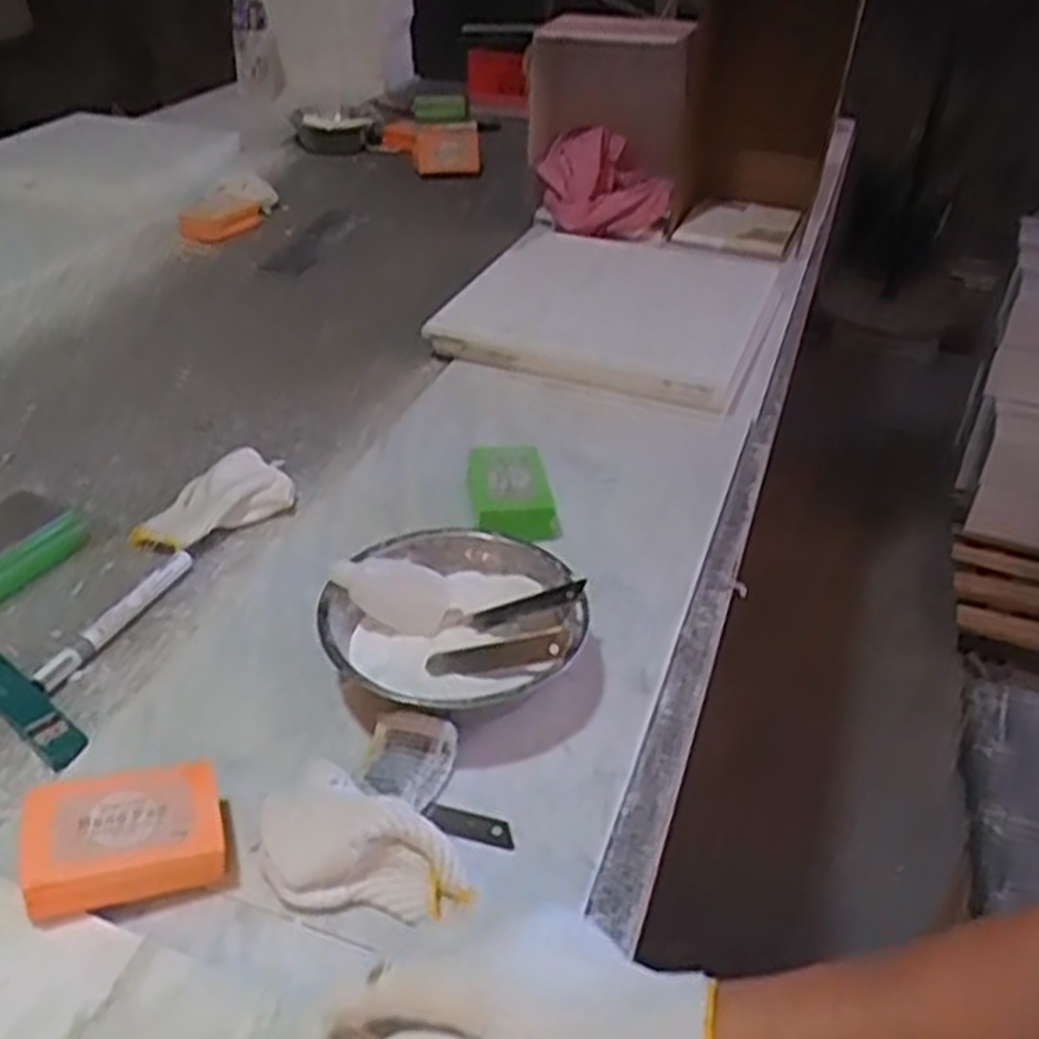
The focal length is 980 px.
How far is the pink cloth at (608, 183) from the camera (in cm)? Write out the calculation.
Edges: (542, 183), (670, 183)
True span ≈ 16.2 cm
Span in the image = 670 − 542 = 128 px
Distance from the camera = focal length × true span ÷ span in the image = 980 × 16.2 ÷ 128 = 124.0 cm
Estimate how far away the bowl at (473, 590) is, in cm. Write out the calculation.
Edges: (315, 622), (588, 622)
True span ≈ 17.3 cm
Span in the image = 588 − 315 = 273 px
Distance from the camera = focal length × true span ÷ span in the image = 980 × 17.3 ÷ 273 = 62.1 cm
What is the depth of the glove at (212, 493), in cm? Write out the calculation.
Edges: (129, 538), (290, 477)
True span ≈ 13.5 cm
Span in the image = √((290 − 129)² + (538 − 477)²) = 172 px
Distance from the camera = focal length × true span ÷ span in the image = 980 × 13.5 ÷ 172 = 76.9 cm
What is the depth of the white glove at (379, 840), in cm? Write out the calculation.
Edges: (259, 857), (458, 858)
True span ≈ 10.1 cm
Span in the image = √((458 − 259)² + (858 − 857)²) = 199 px
Distance from the camera = focal length × true span ÷ span in the image = 980 × 10.1 ÷ 199 = 49.7 cm
